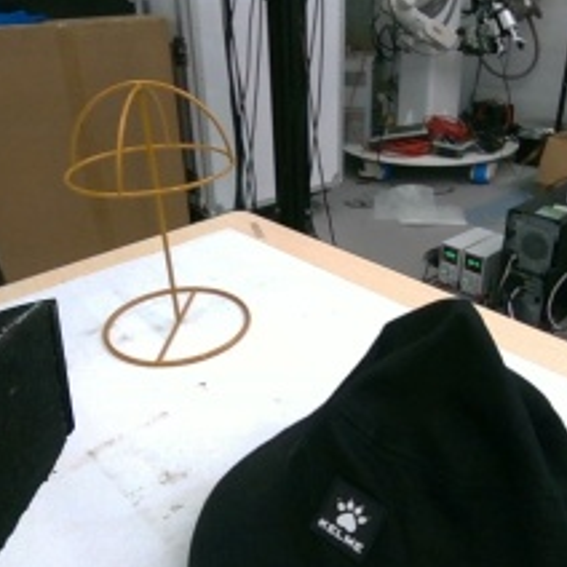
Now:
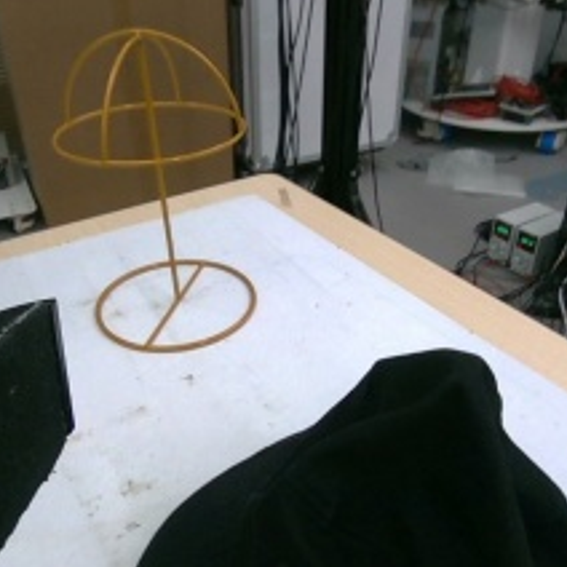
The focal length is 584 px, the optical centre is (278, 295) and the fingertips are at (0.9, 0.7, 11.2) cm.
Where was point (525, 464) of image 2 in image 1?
[516, 378]
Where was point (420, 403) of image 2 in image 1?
[434, 332]
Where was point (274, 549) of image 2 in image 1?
[328, 465]
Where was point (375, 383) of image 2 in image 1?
[385, 340]
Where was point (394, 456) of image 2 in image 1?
[418, 376]
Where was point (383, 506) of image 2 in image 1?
[414, 417]
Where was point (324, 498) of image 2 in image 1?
[366, 420]
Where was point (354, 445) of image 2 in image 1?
[385, 373]
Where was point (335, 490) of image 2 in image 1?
[373, 413]
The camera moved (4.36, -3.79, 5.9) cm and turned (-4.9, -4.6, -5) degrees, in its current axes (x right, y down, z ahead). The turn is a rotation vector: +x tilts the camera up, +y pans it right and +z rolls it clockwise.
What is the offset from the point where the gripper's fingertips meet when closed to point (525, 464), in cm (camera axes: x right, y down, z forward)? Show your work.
In image 1: (516, 378)
Lens distortion: small
Without the rotation = (516, 378) rotated by (4.9, 4.6, 5) degrees = (564, 353)
Shift in y = 353 - 464 = -111 px
Pixels from centre = 353 - 295 = 58 px
Depth = (focal length * move down - pixels from centre * move ahead) / shift = (584 * (-3.79) - 58 * 5.9) / (-111) = (-2213.36 - 342.2) / (-111) = -2555.56 / (-111) = 23.0 cm
Right of the camera = (x - centre x) * depth / focal length = (525 - 278) * 23.0 / 584 = 9.7 cm
Down from the camera = (y - centre y) * depth / focal length = (464 - 295) * 23.0 / 584 = 6.7 cm
Offset = (right, down, depth) - fingertips = (9.7, 6.7, 23.0) - (0.9, 0.7, 11.2) = (8.8, 6.0, 11.8) cm
Would the fingertips close on that exact spot? no
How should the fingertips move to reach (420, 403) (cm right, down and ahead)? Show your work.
In image 1: (434, 332)
Lens distortion: small
Without the rotation = (434, 332) rotated by (4.9, 4.6, 5) degrees = (483, 298)
Shift in y = 298 - 403 = -105 px
Pixels from centre = 298 - 295 = 3 px
Depth = (focal length * move down - pixels from centre * move ahead) / shift = (584 * (-3.79) - 3 * 5.9) / (-105) = (-2213.36 - 17.7) / (-105) = -2231.06 / (-105) = 21.2 cm
Right of the camera = (x - centre x) * depth / focal length = (420 - 278) * 21.2 / 584 = 5.2 cm
Down from the camera = (y - centre y) * depth / focal length = (403 - 295) * 21.2 / 584 = 3.9 cm
Offset = (right, down, depth) - fingertips = (5.2, 3.9, 21.2) - (0.9, 0.7, 11.2) = (4.3, 3.2, 10.0) cm
Would the fingertips close on that exact spot? no
